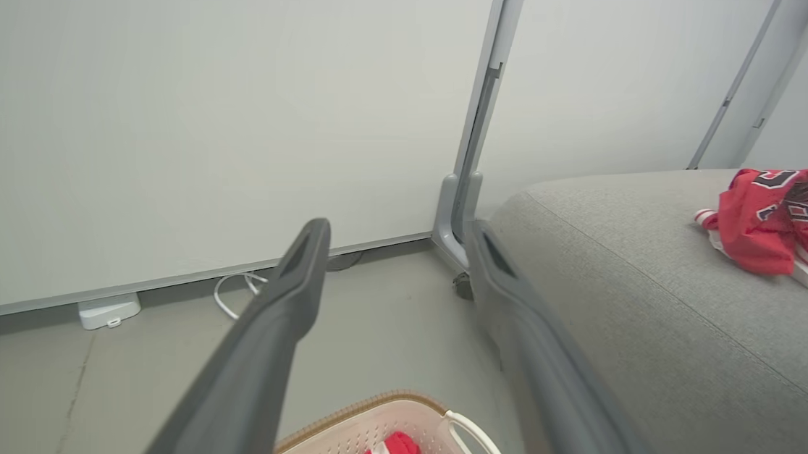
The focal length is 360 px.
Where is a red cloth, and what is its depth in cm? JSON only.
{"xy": [779, 213], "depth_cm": 40.4}
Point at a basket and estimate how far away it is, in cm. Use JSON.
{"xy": [322, 451], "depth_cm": 40.4}
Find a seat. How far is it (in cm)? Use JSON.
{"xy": [727, 355], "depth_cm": 33.8}
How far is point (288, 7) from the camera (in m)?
0.536
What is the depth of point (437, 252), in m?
0.986
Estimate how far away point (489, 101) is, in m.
0.806
